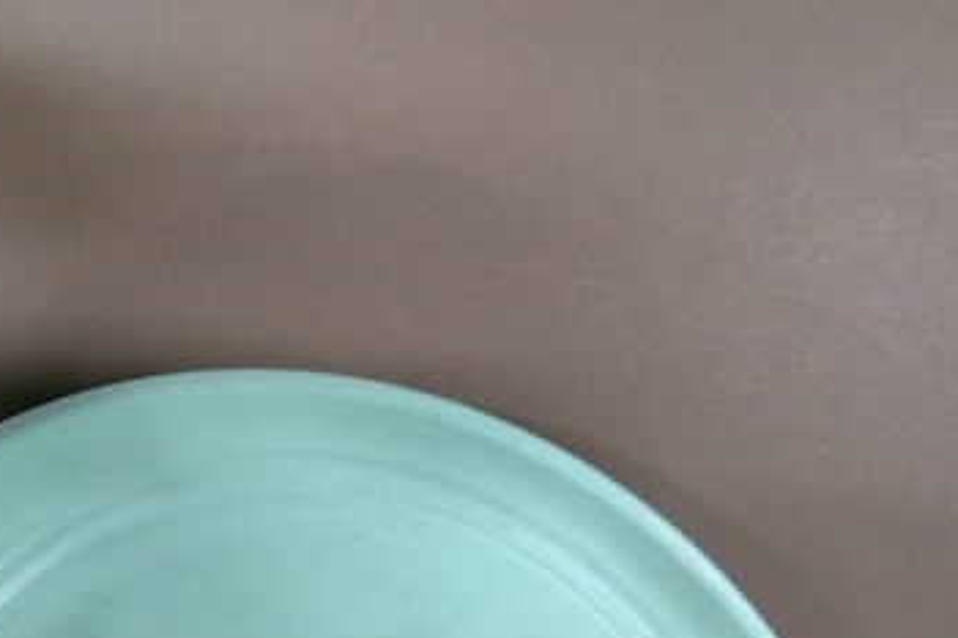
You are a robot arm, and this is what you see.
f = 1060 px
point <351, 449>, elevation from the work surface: 1.6 centimeters
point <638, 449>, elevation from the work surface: 0.0 centimeters
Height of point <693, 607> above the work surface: 2.3 centimeters
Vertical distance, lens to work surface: 18.6 centimeters
